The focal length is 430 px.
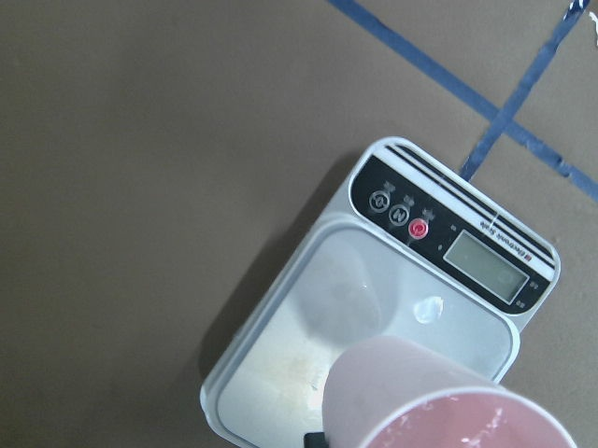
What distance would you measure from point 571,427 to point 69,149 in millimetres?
385

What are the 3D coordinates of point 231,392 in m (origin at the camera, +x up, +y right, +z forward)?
(-0.095, -0.039, 0.248)

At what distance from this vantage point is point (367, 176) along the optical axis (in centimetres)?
25.3

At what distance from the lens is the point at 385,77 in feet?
0.87

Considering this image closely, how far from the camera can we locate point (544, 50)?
27.1 centimetres

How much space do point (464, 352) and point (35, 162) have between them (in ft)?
0.91

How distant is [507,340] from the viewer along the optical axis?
258 mm

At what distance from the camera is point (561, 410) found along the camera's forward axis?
308mm

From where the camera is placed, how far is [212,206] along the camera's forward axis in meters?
0.27

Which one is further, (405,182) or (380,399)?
(405,182)

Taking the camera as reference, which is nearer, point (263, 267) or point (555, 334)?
point (263, 267)

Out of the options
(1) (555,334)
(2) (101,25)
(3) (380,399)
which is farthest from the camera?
(1) (555,334)

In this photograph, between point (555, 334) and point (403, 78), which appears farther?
point (555, 334)

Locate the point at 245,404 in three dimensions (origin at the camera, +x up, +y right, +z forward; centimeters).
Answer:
(-10.3, -3.1, 25.0)

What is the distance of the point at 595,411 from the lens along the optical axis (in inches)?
12.21

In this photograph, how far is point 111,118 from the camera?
25.5 centimetres

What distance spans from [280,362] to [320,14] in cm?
20.5

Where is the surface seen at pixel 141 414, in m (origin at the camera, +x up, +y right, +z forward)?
(-0.122, -0.102, 0.282)

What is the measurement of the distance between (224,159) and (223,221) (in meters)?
0.04

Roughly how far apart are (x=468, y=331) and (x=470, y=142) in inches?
4.62

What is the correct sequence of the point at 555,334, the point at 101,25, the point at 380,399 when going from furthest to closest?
the point at 555,334
the point at 101,25
the point at 380,399

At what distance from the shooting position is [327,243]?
0.790 ft

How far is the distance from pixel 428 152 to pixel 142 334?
214 mm
